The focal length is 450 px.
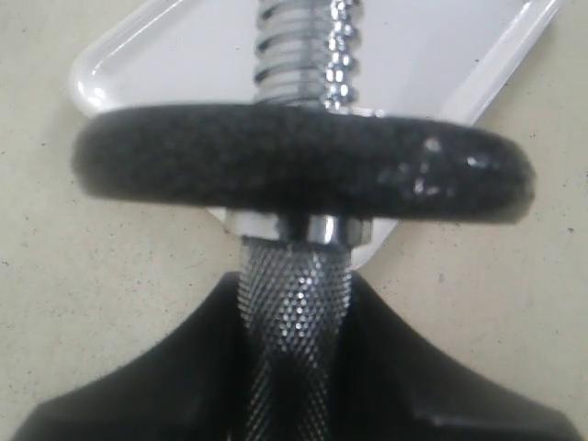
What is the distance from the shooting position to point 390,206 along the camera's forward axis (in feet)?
0.203

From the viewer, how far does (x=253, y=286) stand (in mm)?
91

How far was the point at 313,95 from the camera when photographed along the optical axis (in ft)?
0.284

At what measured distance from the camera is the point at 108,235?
22.0 centimetres

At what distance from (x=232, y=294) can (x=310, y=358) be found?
0.073 ft

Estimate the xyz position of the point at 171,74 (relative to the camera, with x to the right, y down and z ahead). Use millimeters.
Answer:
(-69, -72, 261)

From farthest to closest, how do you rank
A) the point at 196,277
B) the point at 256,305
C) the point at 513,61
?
the point at 513,61
the point at 196,277
the point at 256,305

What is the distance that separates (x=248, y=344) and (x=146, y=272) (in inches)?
5.19

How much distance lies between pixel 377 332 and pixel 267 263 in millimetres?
24

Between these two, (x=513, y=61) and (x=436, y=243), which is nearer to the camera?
(x=436, y=243)

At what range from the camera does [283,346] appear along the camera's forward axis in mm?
88

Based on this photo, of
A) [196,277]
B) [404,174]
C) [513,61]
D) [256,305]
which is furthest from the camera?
[513,61]

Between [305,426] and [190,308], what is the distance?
12.1cm

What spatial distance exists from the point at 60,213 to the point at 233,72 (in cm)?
11.8

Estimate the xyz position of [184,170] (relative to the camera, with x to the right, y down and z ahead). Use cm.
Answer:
(-1.5, -0.4, 6.2)

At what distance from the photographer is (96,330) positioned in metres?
0.200

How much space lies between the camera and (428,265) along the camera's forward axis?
0.206 m

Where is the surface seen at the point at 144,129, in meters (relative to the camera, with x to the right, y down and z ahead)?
(-0.021, -0.010, 0.064)

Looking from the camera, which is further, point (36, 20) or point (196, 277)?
point (36, 20)

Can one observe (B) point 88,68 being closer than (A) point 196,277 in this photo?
No

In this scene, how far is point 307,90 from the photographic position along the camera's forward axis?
87mm

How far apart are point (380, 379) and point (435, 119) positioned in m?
0.186

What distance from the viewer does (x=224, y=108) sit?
6.3cm
